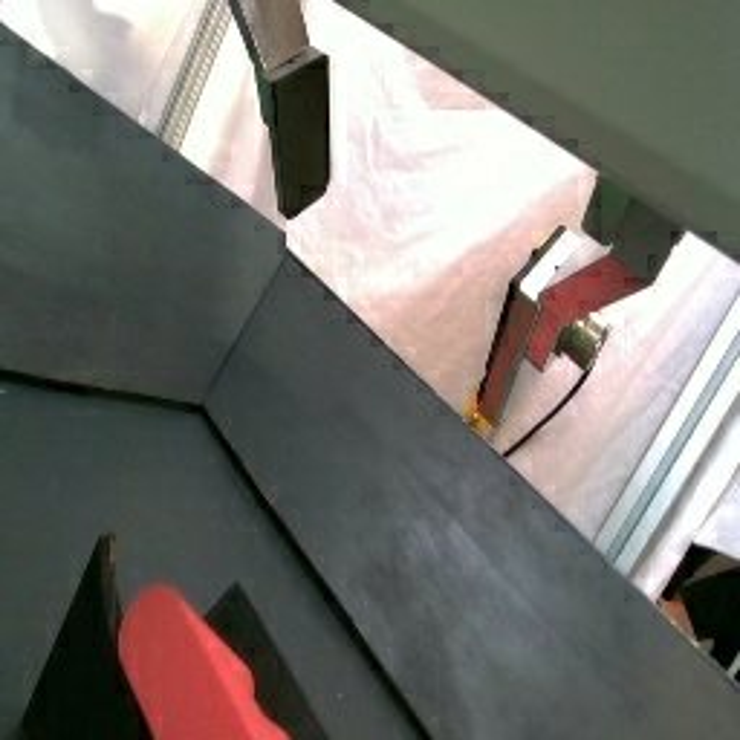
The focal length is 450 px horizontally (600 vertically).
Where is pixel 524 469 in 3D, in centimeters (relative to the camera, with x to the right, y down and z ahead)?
(19.5, 8.7, 54.0)

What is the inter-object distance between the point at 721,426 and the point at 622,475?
0.10 m

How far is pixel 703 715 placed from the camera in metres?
0.34

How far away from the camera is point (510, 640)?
365 mm

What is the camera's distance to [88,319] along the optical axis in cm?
38.3

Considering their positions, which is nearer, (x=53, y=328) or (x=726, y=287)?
(x=53, y=328)

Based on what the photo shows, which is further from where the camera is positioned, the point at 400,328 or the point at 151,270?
the point at 400,328

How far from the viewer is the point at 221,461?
44.4cm

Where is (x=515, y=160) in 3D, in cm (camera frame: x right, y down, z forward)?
(20.2, -20.8, 58.8)

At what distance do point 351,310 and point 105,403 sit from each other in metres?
0.29

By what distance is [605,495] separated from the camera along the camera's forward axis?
50.0cm

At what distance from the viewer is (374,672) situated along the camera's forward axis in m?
0.36

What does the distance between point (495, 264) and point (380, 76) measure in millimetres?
323

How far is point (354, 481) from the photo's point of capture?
1.436ft

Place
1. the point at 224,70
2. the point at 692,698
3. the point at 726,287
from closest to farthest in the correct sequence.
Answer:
1. the point at 692,698
2. the point at 726,287
3. the point at 224,70

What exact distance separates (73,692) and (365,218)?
1.922 ft

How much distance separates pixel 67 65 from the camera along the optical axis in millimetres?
812

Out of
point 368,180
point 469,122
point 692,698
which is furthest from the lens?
point 368,180

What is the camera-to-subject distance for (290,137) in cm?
14.3

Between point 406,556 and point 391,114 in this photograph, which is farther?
point 391,114

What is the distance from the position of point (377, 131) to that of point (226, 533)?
52.4cm

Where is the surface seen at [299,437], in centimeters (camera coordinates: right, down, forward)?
(-6.4, 5.0, 46.2)

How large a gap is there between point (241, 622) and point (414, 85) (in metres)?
0.63
